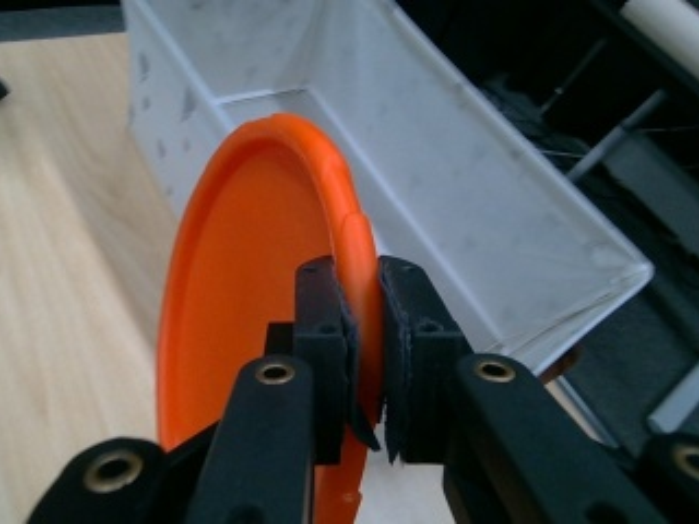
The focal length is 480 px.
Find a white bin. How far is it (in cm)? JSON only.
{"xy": [475, 210], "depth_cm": 53.2}
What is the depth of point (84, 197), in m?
0.500
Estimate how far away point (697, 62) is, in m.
0.994
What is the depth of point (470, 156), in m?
0.514
